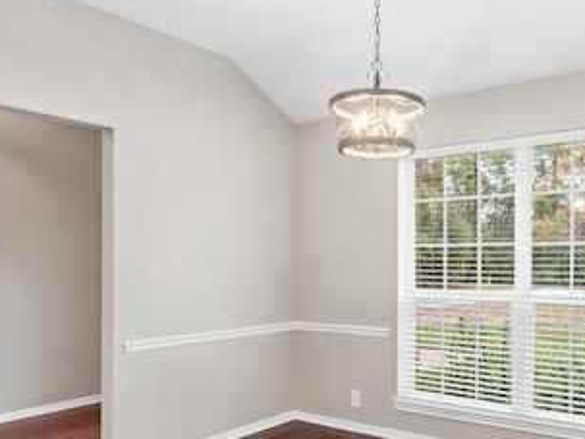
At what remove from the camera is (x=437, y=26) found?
11.9 feet

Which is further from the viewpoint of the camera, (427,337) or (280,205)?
(280,205)

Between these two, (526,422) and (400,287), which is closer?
(526,422)

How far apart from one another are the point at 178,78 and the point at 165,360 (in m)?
1.97

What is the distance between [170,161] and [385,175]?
5.07 ft

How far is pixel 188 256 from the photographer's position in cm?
442

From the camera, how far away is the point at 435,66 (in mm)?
3985

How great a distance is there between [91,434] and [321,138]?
304cm

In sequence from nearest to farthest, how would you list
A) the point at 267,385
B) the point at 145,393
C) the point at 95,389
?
the point at 145,393 < the point at 267,385 < the point at 95,389

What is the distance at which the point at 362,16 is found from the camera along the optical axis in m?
3.74

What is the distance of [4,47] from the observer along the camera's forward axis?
3649 mm

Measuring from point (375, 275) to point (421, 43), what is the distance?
1.77 meters

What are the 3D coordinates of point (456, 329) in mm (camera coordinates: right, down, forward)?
(1206, 809, 4103)

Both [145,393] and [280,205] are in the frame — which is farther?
[280,205]

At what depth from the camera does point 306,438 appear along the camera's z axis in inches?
179

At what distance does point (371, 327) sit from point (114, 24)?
8.97 ft

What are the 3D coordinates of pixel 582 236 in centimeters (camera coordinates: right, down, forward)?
(185, 10, 345)

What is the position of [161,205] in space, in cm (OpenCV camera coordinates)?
(-86, -8, 429)

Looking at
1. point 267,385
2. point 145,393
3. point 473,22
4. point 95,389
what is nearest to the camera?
point 473,22

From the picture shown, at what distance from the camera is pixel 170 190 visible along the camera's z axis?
4354mm

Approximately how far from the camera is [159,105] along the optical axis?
4.32 m

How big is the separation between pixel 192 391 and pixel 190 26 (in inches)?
99.4

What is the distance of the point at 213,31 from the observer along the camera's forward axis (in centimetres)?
428
